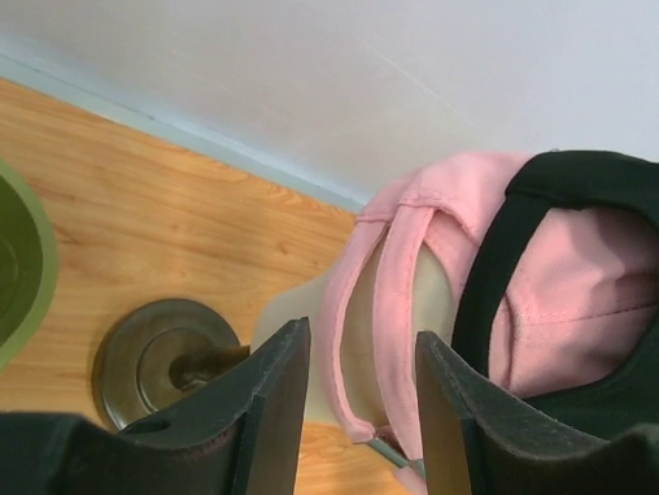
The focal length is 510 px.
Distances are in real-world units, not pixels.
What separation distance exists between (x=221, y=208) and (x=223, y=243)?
0.141ft

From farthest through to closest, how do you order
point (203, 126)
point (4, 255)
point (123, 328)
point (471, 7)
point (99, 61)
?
1. point (203, 126)
2. point (99, 61)
3. point (123, 328)
4. point (471, 7)
5. point (4, 255)

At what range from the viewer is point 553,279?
0.179m

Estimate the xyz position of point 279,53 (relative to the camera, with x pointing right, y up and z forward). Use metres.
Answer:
(-0.047, 0.185, 0.501)

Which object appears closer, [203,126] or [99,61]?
[99,61]

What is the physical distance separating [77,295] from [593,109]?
1.926 feet

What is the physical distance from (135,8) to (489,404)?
1.551 ft

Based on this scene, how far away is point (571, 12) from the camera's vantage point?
444 millimetres

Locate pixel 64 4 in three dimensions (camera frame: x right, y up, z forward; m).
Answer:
(-0.222, 0.203, 0.448)

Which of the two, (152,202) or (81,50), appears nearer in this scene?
(81,50)

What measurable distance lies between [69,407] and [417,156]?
1.614ft

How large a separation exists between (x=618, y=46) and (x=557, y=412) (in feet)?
1.488

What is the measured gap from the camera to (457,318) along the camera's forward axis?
0.182 m

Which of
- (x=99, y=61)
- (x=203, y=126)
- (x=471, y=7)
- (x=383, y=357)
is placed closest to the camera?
(x=383, y=357)

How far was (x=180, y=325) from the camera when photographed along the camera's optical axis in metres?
0.514

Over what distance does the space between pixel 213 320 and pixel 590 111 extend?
19.40 inches

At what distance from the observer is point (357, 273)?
214 millimetres

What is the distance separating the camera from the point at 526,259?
0.604 ft

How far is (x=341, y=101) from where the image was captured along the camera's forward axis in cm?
57.3

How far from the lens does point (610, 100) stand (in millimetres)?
562

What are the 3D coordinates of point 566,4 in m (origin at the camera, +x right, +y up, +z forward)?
(0.206, 0.212, 0.437)

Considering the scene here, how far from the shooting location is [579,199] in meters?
0.185
